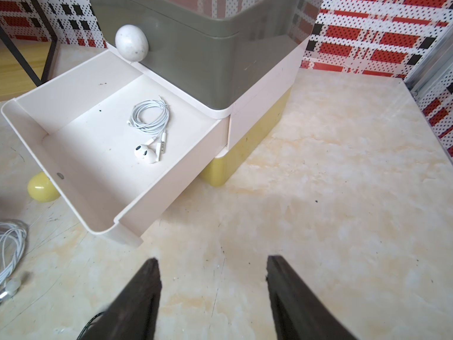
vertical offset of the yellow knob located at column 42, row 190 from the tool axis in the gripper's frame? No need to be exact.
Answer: down: 2 centimetres
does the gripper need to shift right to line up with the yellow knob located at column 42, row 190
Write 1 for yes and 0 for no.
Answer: 0
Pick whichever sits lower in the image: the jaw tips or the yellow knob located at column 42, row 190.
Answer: the jaw tips
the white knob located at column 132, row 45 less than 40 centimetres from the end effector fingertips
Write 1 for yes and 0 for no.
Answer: 1
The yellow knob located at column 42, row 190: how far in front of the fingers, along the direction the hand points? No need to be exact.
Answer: 9 centimetres
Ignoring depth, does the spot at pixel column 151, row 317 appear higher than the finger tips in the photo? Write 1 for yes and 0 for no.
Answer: 0
